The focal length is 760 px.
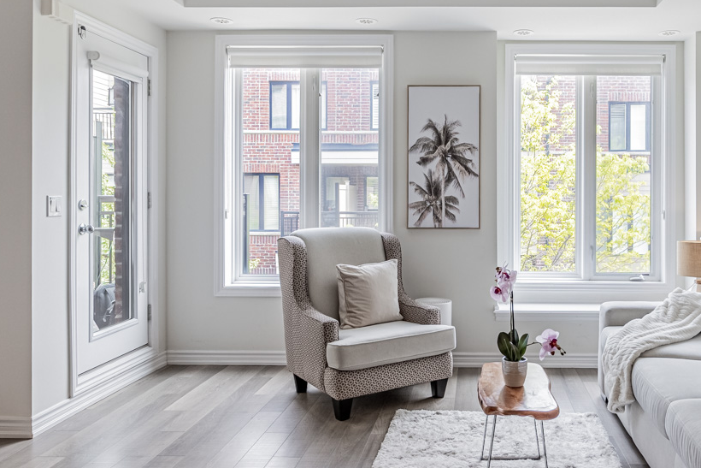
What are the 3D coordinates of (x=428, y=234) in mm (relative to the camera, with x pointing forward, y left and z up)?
(5477, -582, -2)

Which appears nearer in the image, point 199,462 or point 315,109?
point 199,462

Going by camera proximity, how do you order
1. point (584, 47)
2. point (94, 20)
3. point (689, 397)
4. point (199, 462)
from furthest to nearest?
point (584, 47) > point (94, 20) > point (199, 462) > point (689, 397)

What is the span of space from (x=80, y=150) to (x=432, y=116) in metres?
2.33

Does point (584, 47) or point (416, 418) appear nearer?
point (416, 418)

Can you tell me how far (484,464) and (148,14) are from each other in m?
3.65

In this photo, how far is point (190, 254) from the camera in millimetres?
5730

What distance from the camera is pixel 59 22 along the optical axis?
4304 millimetres

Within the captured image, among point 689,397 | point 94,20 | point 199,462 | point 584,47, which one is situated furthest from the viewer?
point 584,47

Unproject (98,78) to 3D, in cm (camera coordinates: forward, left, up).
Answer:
(485, 152, 96)

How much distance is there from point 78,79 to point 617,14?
3309 mm

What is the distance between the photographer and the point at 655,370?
11.1 ft

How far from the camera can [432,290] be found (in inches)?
216

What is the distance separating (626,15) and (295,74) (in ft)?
7.90

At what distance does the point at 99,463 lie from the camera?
3.69 meters

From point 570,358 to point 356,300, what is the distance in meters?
1.71

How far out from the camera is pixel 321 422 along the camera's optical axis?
4.25 m

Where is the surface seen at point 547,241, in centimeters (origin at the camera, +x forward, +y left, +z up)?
(566, -151, -6)

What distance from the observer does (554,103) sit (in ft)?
18.5

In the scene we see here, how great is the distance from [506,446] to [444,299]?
1715 mm

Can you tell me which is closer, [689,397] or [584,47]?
[689,397]

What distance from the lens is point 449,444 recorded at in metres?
3.74

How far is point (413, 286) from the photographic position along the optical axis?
217 inches
